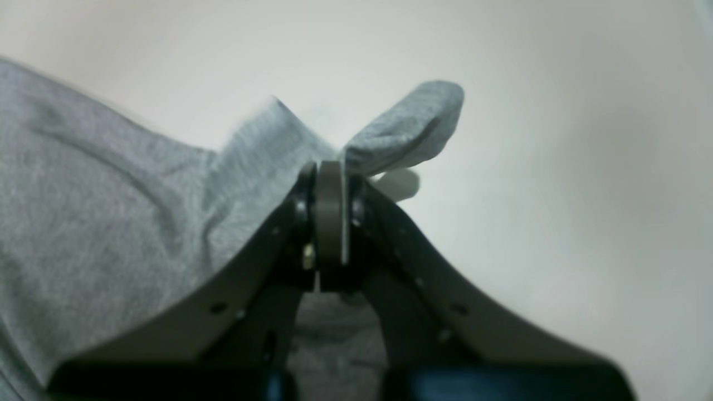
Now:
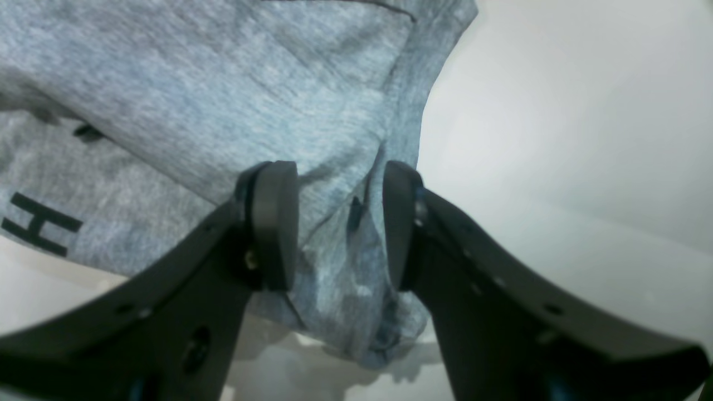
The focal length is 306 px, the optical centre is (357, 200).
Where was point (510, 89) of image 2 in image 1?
out of view
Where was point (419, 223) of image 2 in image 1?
on the gripper
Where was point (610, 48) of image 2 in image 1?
out of view
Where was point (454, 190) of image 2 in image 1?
out of view
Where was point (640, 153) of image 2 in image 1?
out of view
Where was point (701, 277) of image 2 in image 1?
out of view
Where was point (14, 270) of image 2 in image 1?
out of view
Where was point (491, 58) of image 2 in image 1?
out of view
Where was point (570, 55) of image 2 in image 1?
out of view
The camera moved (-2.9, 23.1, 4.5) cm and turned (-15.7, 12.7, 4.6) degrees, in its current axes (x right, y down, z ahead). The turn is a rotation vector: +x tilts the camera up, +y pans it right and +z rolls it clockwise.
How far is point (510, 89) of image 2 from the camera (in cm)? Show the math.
Same point in image 1: out of view, so can't triangulate
Depth by eye ≈ 17.3 cm
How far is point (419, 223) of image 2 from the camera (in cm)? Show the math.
Same point in image 1: it moves with the camera, so can't triangulate
Depth by eye ≈ 8.2 cm
